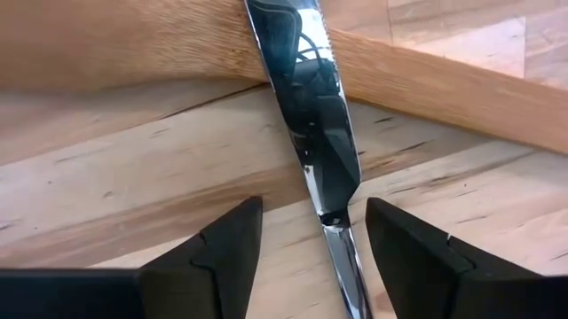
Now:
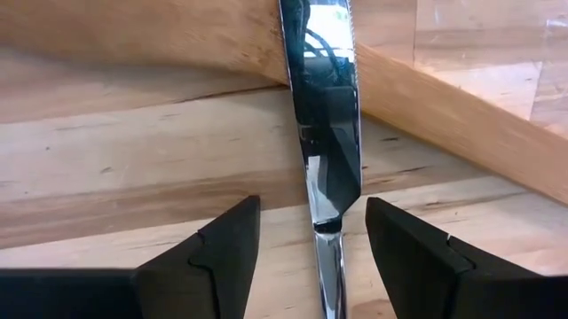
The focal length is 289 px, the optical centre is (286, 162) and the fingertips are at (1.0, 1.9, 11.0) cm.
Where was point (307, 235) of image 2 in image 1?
[316, 230]
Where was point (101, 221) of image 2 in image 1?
[112, 245]
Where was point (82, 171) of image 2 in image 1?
[85, 199]
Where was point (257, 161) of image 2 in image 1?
[253, 163]
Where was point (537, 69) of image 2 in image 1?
[522, 24]
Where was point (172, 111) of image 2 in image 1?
[161, 127]
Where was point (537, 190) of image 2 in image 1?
[546, 148]
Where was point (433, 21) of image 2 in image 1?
out of view
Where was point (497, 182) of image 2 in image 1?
[502, 146]
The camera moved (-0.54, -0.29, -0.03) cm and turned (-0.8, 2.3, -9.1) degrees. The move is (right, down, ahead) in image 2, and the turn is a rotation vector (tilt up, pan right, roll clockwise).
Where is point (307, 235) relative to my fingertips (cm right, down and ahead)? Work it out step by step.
Same point in image 1: (316, 230)
Lens distortion: small
Without the rotation = (316, 230) rotated by (0.8, -2.3, 9.1) degrees = (294, 229)
Parallax in x = 294 - 307 = -13 px
Pixels from centre = 294 - 286 = 8 px
Depth = (focal length * move right - pixels from centre * move ahead) / parallax = (289 * (-0.54) - 8 * (-0.03)) / (-13) = (-156.06 - (-0.24)) / (-13) = -155.82 / (-13) = 12.0 cm
Right of the camera = (x - centre x) * depth / focal length = (307 - 286) * 12.0 / 289 = 0.9 cm
Down from the camera = (y - centre y) * depth / focal length = (235 - 162) * 12.0 / 289 = 3.0 cm
Offset = (right, down, depth) - fingertips = (0.9, 3.0, 12.0) - (1.0, 1.9, 11.0) = (-0.1, 1.1, 1.0) cm
Between the fingers? maybe
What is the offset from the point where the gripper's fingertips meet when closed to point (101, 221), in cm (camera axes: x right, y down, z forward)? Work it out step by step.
Same point in image 1: (112, 245)
Lens distortion: small
Without the rotation = (112, 245) rotated by (0.8, -2.3, 9.1) degrees = (85, 213)
Parallax in x = 85 - 101 = -16 px
Pixels from centre = 85 - 286 = -201 px
Depth = (focal length * move right - pixels from centre * move ahead) / parallax = (289 * (-0.54) - (-201) * (-0.03)) / (-16) = (-156.06 - 6.03) / (-16) = -162.09 / (-16) = 10.1 cm
Right of the camera = (x - centre x) * depth / focal length = (101 - 286) * 10.1 / 289 = -6.5 cm
Down from the camera = (y - centre y) * depth / focal length = (221 - 162) * 10.1 / 289 = 2.1 cm
Offset = (right, down, depth) - fingertips = (-6.5, 2.1, 10.1) - (1.0, 1.9, 11.0) = (-7.5, 0.2, -0.9) cm
Between the fingers? no
